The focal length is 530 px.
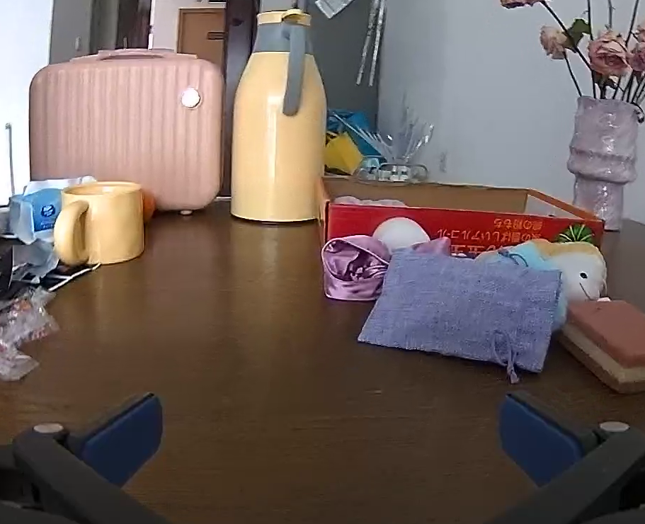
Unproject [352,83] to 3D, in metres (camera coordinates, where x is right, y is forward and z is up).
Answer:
(0.196, 3.319, 1.168)

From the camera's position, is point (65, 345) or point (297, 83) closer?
point (65, 345)

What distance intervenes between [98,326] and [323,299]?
0.655ft

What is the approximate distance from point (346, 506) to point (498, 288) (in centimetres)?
20.4

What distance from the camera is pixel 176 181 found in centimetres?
76.6

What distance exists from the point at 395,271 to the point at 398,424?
0.155 meters

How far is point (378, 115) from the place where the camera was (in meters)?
3.386

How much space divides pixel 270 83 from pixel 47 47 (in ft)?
8.125

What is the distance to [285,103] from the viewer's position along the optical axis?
0.702 m

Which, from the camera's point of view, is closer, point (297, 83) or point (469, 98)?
point (297, 83)

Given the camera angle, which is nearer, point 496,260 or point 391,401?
point 391,401

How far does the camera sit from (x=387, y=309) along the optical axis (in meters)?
0.398

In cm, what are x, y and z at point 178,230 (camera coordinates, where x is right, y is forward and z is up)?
(-19.4, 69.7, 4.3)

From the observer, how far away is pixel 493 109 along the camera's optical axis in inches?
70.43

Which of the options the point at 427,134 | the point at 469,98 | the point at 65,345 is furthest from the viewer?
the point at 427,134

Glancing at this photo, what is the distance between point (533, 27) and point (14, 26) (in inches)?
104.02

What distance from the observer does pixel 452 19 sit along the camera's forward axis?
2.106 m

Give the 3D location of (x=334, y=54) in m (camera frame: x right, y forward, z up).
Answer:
(0.074, 3.247, 1.341)

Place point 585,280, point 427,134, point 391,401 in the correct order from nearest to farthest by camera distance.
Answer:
point 391,401, point 585,280, point 427,134

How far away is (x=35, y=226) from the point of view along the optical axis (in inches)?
22.37

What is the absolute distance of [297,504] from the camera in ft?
0.725

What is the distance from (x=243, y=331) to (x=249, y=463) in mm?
161

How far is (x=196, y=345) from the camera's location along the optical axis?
372 mm
